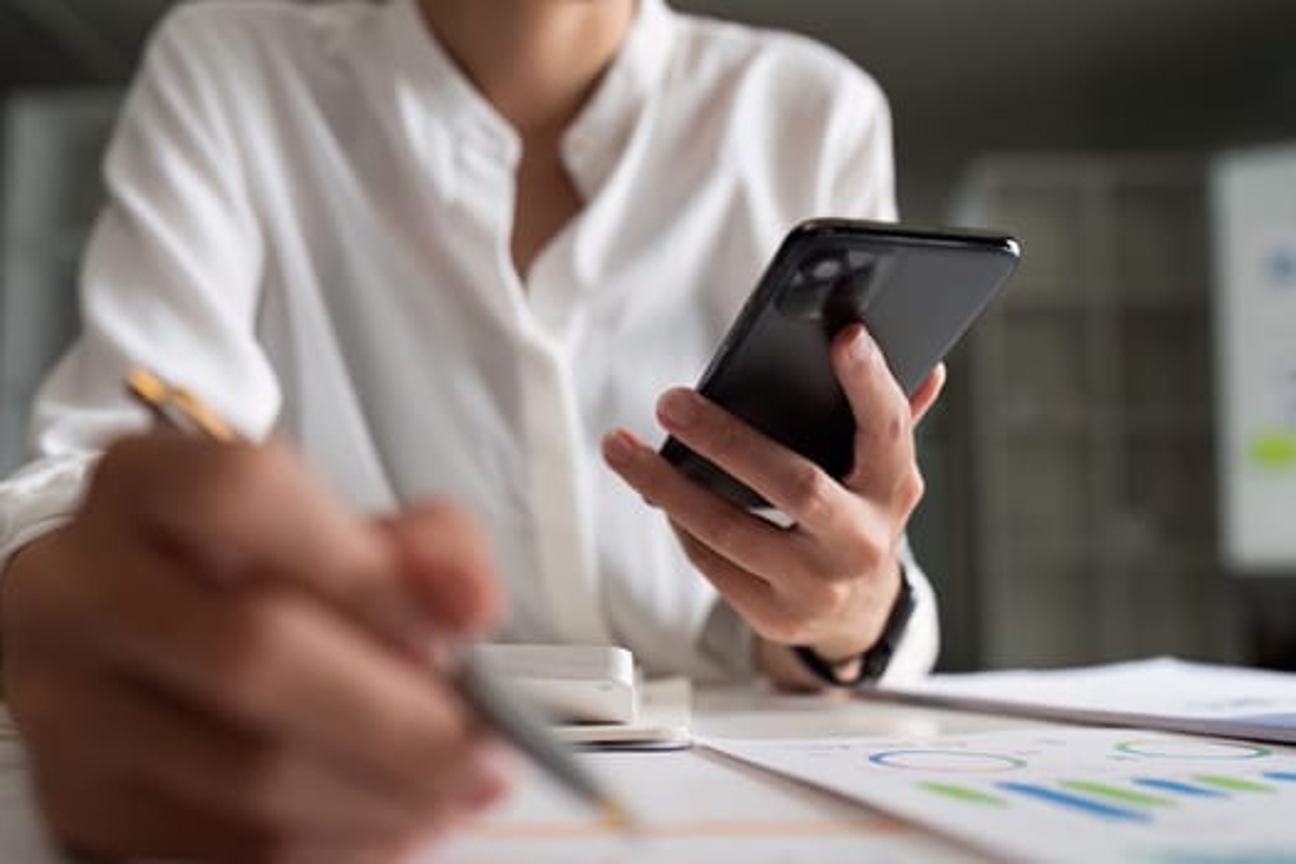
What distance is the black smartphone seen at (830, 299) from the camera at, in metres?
0.64 metres
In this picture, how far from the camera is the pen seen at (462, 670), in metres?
0.40 metres
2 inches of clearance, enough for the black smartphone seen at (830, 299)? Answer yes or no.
No
